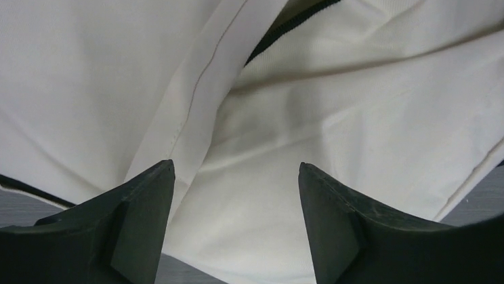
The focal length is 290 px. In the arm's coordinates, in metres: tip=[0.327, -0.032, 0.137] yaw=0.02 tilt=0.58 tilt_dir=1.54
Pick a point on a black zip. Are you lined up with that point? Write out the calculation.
Black zip: at (292, 26)
Spot straight below the gripper: (233, 141)
Error right in the picture ≈ 0.030 m
Error up in the picture ≈ 0.069 m
Picture right, in the arm's axes = (cos(yaw), sin(yaw)) = (cos(0.02), sin(0.02)) = (1.000, 0.020)
Picture up, in the arm's axes = (-sin(yaw), cos(yaw)) = (-0.020, 1.000)
Move = error right * picture right + error up * picture up = 0.030 * (1.000, 0.020) + 0.069 * (-0.020, 1.000) = (0.029, 0.070) m
Goal = tip + move = (0.327, -0.032) + (0.029, 0.070) = (0.356, 0.038) m
Length of the move = sqrt(0.029^2 + 0.070^2) = 0.076 m
Lined up (within 0.02 m)? 0.076 >= 0.02, so no
